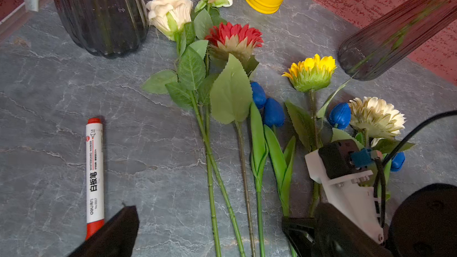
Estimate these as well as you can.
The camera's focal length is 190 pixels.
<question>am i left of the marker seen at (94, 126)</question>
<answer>No.</answer>
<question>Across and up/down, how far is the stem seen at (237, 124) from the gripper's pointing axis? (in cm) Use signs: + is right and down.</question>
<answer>1.7, 6.6</answer>
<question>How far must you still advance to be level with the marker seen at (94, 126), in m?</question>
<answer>0.125</answer>
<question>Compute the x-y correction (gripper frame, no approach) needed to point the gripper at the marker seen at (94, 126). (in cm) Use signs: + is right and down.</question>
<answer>-15.5, 3.0</answer>
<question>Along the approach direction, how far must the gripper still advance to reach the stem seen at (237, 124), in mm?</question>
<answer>188</answer>
